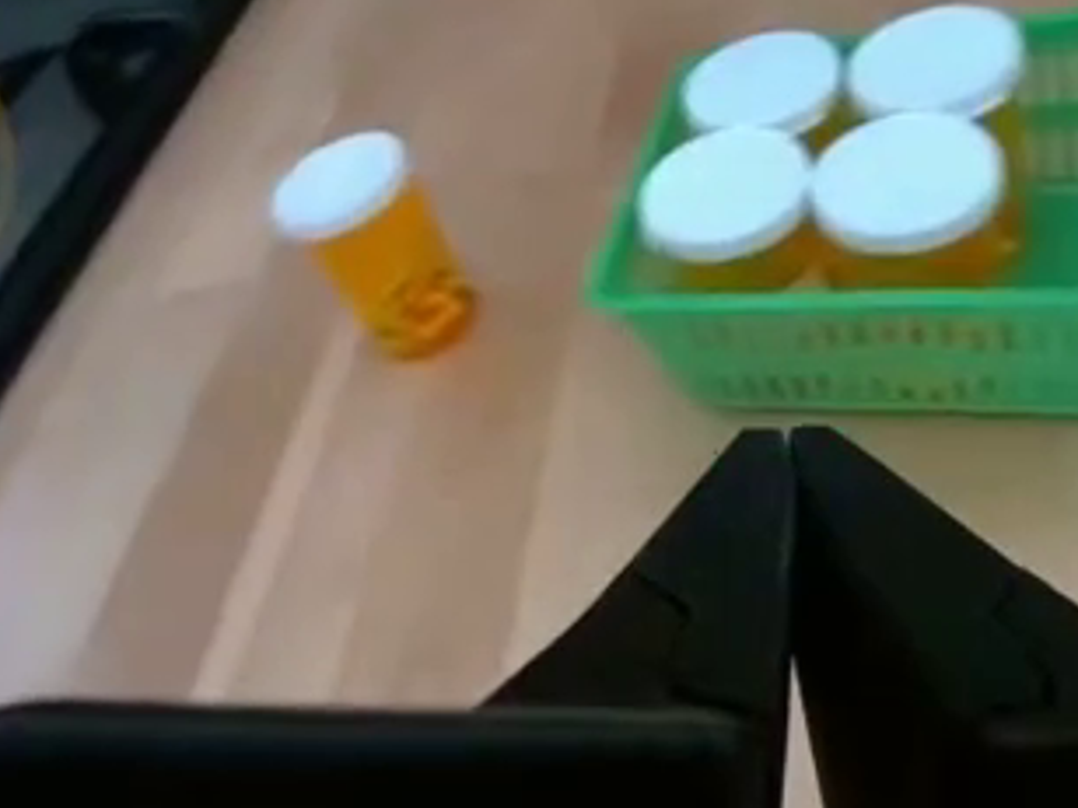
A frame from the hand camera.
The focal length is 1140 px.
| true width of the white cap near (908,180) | 45 millimeters |
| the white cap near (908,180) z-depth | 271 millimeters |
